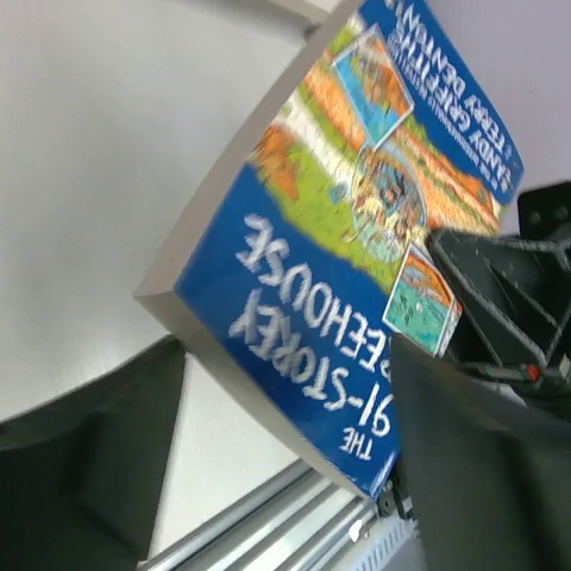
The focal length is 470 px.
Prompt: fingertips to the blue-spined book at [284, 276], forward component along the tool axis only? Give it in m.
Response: 0.018

